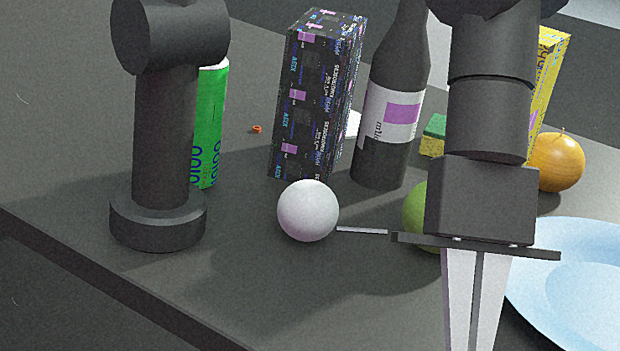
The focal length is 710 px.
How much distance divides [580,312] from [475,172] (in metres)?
0.293

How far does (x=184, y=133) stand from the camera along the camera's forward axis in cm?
57.9

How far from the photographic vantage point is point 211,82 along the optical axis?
0.651 meters

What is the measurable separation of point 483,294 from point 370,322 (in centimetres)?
18.6

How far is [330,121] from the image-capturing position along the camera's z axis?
0.712m

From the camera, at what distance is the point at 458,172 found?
391 mm

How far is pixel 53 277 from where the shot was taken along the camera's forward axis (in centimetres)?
161.5

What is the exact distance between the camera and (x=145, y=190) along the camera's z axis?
0.594 meters

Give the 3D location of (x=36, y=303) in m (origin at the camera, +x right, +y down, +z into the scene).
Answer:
(-0.588, 0.276, 1.531)

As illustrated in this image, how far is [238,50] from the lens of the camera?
110.0 centimetres

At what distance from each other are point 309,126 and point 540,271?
0.262 m

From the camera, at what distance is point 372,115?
734 mm

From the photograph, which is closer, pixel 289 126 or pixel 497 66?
pixel 497 66

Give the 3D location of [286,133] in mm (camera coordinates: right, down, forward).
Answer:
(-24, -43, 730)

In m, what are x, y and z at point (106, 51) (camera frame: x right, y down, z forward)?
(-0.289, -0.176, 1.011)

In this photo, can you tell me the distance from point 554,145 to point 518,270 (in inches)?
8.12

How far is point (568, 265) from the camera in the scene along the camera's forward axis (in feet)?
2.240

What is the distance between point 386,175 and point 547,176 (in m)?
0.186

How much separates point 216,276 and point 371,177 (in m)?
0.235
